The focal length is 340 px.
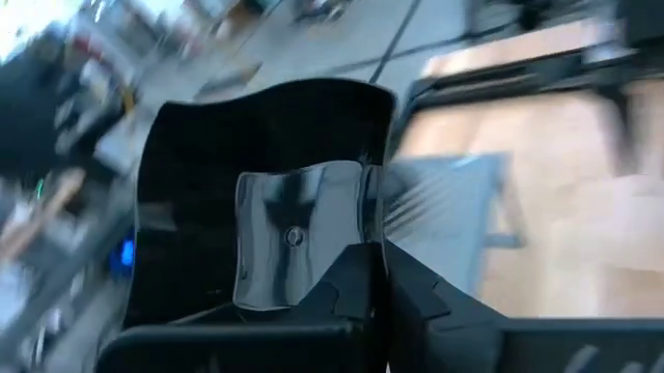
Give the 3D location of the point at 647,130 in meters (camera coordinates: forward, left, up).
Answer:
(0.403, -0.380, 0.073)

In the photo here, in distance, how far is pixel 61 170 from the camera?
2255 millimetres

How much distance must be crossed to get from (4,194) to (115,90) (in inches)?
37.17

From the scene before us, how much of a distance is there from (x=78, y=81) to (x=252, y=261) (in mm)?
2720

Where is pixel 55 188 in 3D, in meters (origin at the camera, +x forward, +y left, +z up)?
(2.107, 1.772, 0.013)

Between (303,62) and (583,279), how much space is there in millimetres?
3534

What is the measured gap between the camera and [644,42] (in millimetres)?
254

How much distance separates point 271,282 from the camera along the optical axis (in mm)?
145

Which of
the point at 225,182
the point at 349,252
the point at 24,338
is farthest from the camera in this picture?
the point at 24,338

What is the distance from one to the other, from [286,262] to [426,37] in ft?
8.893

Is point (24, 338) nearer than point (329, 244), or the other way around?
point (329, 244)

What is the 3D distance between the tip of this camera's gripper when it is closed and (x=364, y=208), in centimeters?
2.7

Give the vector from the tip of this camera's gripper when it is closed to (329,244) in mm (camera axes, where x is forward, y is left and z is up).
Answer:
(29, 12, -3)

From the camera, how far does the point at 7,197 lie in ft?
6.991

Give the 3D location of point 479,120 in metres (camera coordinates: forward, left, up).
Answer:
(0.558, -0.242, 0.116)

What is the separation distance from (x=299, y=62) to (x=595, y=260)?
11.783 feet

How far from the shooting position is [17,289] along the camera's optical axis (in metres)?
2.110

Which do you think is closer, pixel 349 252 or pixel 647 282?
pixel 349 252

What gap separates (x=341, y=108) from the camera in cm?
13.6

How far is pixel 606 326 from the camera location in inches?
1.34

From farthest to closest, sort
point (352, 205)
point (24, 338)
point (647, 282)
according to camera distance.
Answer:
point (24, 338), point (647, 282), point (352, 205)

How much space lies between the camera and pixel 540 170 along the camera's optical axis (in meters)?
0.444

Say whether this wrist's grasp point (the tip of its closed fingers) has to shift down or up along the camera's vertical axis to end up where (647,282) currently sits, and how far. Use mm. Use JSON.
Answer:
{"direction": "down", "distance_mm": 67}

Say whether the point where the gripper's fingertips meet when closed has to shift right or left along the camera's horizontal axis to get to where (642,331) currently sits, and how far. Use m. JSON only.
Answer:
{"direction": "right", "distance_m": 0.021}

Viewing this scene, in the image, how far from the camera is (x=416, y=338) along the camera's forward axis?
62mm

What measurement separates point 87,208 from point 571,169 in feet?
8.955
